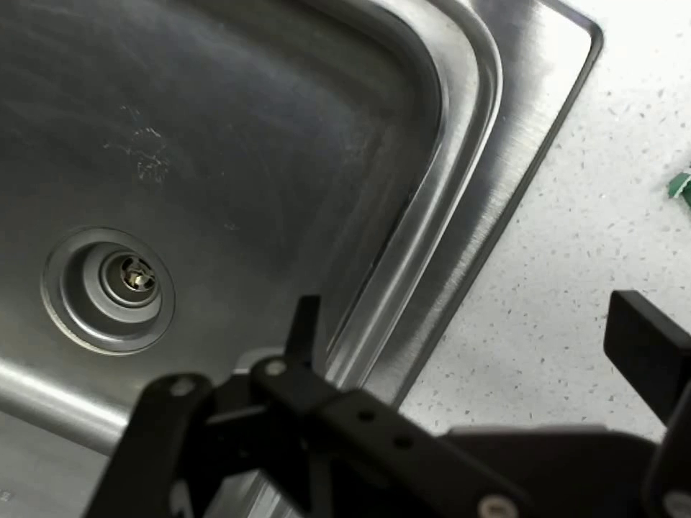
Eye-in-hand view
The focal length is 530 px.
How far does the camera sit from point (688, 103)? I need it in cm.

24.6 cm

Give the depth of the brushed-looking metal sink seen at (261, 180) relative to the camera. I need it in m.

0.409 m

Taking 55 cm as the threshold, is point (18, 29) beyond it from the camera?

no

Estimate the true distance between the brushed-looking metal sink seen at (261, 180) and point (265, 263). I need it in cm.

6.8 cm

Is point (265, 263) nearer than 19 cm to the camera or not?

no

